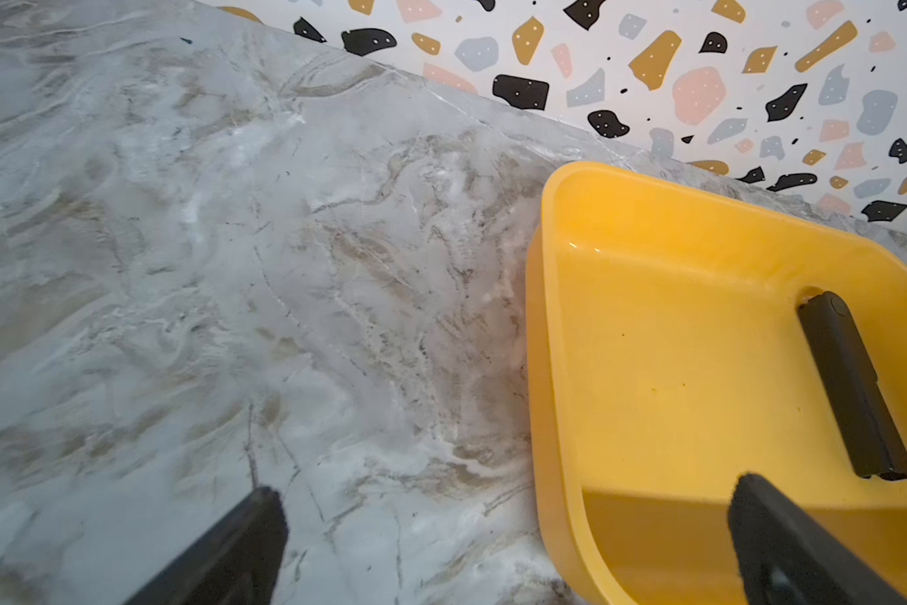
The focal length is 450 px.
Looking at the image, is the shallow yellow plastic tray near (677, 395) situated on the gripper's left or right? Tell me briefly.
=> Right.
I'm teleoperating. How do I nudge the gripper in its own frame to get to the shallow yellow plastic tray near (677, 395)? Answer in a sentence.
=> Shift 0.122 m right, 0.133 m down and 0.170 m forward.
